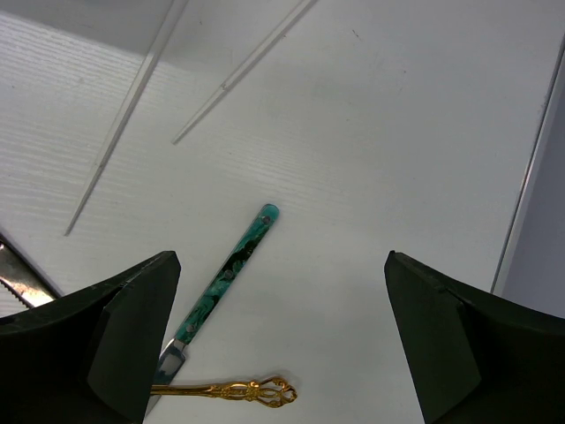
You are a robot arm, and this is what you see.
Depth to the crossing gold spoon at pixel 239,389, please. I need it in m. ~0.259 metres
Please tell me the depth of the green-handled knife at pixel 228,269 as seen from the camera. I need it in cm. ~24.3 centimetres
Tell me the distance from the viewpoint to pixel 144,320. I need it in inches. ~4.5 inches
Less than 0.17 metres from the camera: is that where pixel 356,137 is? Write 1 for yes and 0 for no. 0
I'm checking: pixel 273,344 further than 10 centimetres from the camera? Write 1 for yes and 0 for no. 1
